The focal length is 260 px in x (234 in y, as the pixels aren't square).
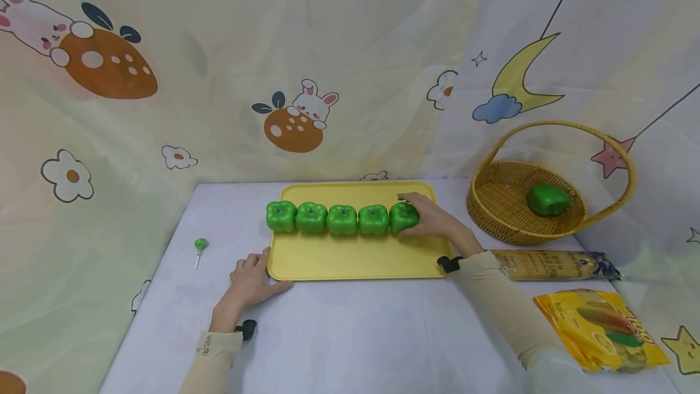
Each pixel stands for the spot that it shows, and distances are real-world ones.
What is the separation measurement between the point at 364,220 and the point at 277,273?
0.780 feet

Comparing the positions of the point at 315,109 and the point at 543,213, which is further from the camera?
the point at 543,213

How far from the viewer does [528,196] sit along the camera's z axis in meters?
0.704

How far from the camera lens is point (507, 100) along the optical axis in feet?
1.802

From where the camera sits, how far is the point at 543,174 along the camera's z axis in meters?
0.680

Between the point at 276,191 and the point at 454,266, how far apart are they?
1.697 ft

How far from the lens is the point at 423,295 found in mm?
549

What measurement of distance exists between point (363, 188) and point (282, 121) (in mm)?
303

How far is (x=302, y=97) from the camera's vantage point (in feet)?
1.631

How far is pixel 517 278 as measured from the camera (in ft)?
1.779

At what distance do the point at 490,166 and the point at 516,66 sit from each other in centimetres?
28.7

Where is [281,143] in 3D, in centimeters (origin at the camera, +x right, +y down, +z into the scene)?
(-16.0, -14.1, 60.6)

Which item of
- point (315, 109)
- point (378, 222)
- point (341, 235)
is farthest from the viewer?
point (341, 235)

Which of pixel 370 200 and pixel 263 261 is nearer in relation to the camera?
pixel 263 261

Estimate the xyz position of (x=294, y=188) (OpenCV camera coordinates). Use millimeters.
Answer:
(-155, -25, 736)

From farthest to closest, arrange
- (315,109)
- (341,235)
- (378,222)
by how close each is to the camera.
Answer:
(341,235) → (378,222) → (315,109)

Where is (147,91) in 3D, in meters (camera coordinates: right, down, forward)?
(-0.382, -0.222, 0.487)

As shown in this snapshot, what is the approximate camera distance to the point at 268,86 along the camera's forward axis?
1.584 feet

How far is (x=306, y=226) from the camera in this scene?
1.908ft

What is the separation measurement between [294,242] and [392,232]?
241 millimetres

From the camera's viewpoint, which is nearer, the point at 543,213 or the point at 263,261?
the point at 263,261

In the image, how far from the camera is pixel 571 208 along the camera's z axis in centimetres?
62.9

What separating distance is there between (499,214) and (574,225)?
0.150m
